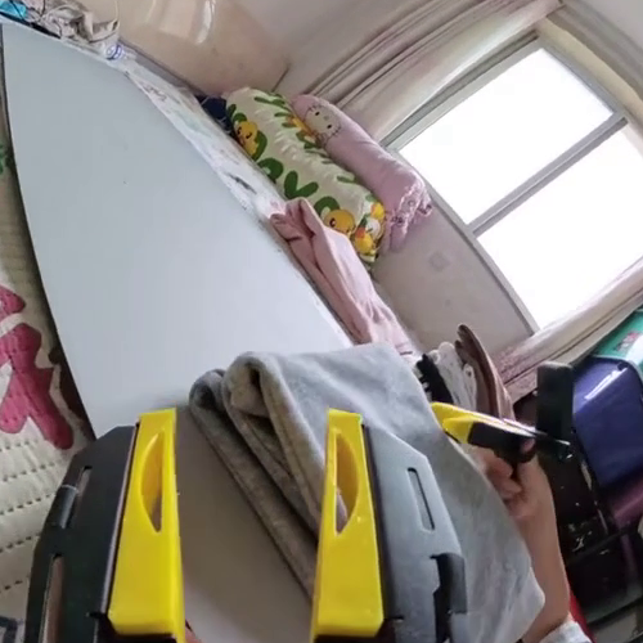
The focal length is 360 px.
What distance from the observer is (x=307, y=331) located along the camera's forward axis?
0.752 meters

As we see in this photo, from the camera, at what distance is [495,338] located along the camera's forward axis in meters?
3.016

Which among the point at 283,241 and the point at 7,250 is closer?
the point at 7,250

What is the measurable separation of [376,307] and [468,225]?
2528 millimetres

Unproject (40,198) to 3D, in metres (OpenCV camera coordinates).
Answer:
(-0.342, -0.179, 0.362)

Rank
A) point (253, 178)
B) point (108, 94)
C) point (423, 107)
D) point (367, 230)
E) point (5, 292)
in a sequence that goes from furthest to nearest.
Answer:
point (423, 107), point (367, 230), point (253, 178), point (108, 94), point (5, 292)

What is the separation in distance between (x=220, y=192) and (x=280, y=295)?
1.582ft

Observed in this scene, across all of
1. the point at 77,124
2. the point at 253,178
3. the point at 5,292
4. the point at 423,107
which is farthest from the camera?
the point at 423,107

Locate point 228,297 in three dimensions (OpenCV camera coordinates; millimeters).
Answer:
(-147, -41, 567)

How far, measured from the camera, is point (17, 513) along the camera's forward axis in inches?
5.91

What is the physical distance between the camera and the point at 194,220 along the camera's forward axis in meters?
0.701

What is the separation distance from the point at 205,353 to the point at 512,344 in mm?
3121

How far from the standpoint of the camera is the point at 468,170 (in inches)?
135.26

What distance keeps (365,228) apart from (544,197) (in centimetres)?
202.8

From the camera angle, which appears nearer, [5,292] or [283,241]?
[5,292]

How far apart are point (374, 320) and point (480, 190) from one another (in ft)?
9.171

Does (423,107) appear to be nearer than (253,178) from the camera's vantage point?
No

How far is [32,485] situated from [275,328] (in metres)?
0.473

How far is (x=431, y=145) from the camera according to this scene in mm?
3575

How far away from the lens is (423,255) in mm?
3243

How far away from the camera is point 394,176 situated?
8.436ft

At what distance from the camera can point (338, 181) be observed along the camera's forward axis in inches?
95.50

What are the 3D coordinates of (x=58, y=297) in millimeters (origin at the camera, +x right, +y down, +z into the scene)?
(-248, -35, 289)
